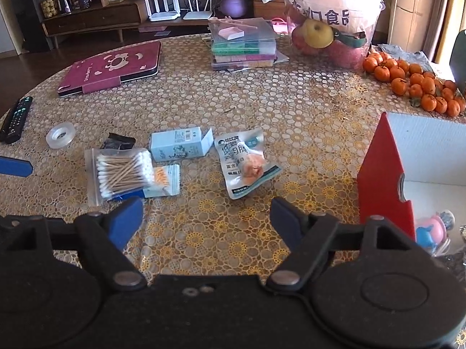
What's the minimum gripper opening that fits around the blue box near (184, 143)?
Options: 2.1 cm | 4.0 cm
Answer: 4.0 cm
How big is the blue box near (184, 143) along its longest side?
Options: 32.5 cm | 62.4 cm | 8.8 cm | 16.9 cm
Answer: 8.8 cm
Guess how far the blue box near (184, 143) is from the lens.
Options: 57.4 cm | 35.2 cm | 152.5 cm | 93.6 cm
Answer: 35.2 cm
